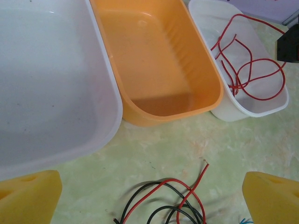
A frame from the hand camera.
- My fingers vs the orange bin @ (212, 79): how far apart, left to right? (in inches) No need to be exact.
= right 4
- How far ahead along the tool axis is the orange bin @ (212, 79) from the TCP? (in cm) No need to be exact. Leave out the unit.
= 20
